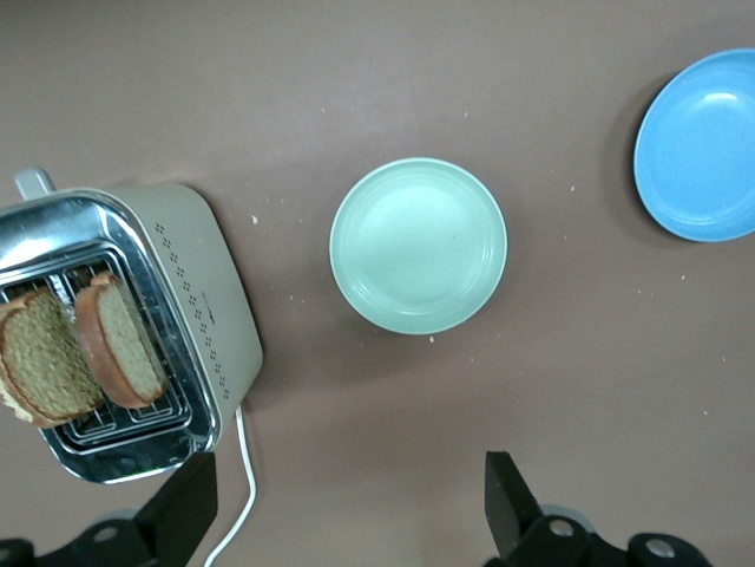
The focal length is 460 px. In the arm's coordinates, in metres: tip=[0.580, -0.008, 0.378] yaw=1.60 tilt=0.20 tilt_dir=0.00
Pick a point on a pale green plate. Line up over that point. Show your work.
Pale green plate: at (419, 245)
Where the gripper would land: (373, 250)
Gap right in the image ≈ 0.053 m
Gap up in the image ≈ 0.004 m
Image right, in the arm's axes = (cos(yaw), sin(yaw)) = (cos(1.60), sin(1.60)) = (-0.029, 1.000)
Image up, in the arm's axes = (-sin(yaw), cos(yaw)) = (-1.000, -0.029)
Move = gap right × image right + gap up × image up = 0.053 × (-0.029, 1.000) + 0.004 × (-1.000, -0.029) = (-0.006, 0.053) m
Target = tip + move = (0.580, -0.008) + (-0.006, 0.053) = (0.574, 0.045) m
Distance to move = √((-0.006)² + 0.053²) = 0.053 m
Lined up to begin with (within 0.02 m)? 0.053 ≥ 0.02, so no
